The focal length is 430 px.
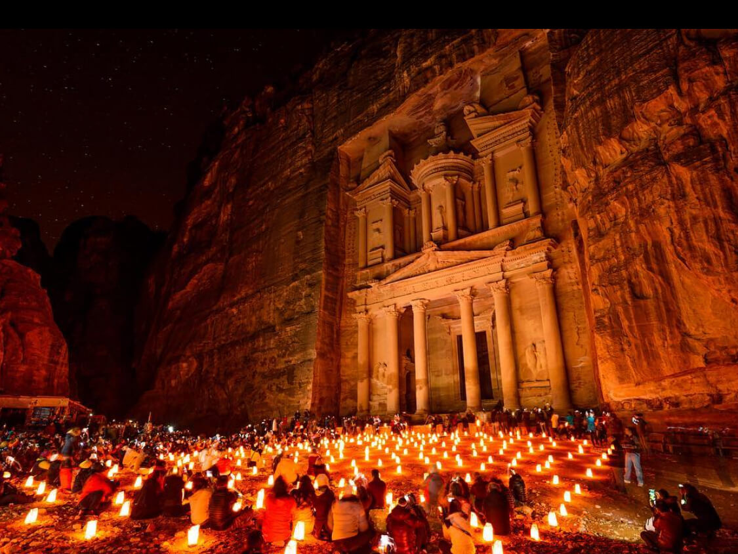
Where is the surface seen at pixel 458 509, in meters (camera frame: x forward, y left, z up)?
(6.01, -1.25, -3.27)

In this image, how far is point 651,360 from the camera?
1272 cm

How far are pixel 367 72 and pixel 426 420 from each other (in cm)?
2635

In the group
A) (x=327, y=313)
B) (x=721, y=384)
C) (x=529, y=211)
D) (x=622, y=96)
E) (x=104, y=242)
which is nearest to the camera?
(x=721, y=384)

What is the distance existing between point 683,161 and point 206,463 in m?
15.6

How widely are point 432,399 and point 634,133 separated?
65.6 feet

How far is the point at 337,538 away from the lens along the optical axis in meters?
5.86

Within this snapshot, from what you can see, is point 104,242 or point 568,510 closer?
point 568,510

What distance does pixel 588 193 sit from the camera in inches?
629

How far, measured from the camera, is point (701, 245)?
11713 millimetres

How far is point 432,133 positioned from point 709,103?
73.7ft

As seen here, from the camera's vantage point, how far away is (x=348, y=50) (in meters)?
36.8

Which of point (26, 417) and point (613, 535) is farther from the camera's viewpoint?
point (26, 417)

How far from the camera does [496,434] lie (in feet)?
59.2

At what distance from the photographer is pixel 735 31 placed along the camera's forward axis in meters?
11.8

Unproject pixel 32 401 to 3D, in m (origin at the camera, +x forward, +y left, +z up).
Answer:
(27.47, 21.82, -8.05)

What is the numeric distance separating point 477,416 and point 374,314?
425 inches

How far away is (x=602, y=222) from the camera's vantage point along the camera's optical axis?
1492 cm

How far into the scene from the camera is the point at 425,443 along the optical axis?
55.6ft

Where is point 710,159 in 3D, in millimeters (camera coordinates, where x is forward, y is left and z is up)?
(11770, -9357, 3209)

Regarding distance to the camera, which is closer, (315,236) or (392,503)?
(392,503)

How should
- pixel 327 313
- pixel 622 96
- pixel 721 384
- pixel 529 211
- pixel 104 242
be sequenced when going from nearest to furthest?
pixel 721 384, pixel 622 96, pixel 529 211, pixel 327 313, pixel 104 242

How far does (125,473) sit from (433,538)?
35.7 feet
